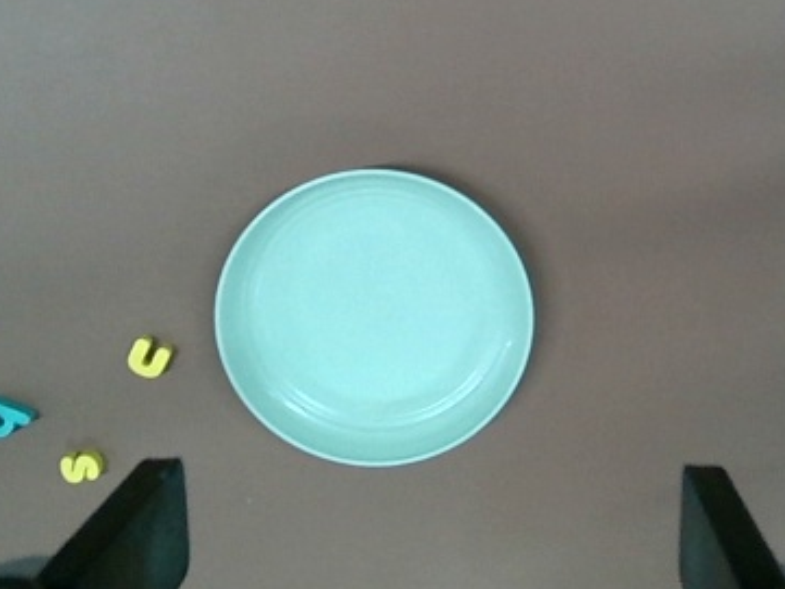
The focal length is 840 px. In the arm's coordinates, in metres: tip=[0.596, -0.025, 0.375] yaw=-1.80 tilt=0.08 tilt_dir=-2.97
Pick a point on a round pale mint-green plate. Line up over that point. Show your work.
Round pale mint-green plate: at (372, 298)
Going straight down, the gripper lands at: (455, 161)
Offset right in the picture ≈ -0.055 m
Offset up in the picture ≈ -0.090 m
Picture right, in the arm's axes = (cos(yaw), sin(yaw)) = (cos(-1.80), sin(-1.80)) = (-0.227, -0.974)
Picture up, in the arm's axes = (-sin(yaw), cos(yaw)) = (0.974, -0.227)
Move = offset right × picture right + offset up × picture up = -0.055 × (-0.227, -0.974) + (-0.090) × (0.974, -0.227) = (-0.075, 0.074) m
New position = tip + move = (0.596, -0.025) + (-0.075, 0.074) = (0.521, 0.049) m
Length of the move = √((-0.075)² + 0.074²) = 0.105 m
Lined up already (within 0.02 m)? 0.105 ≥ 0.02, so no
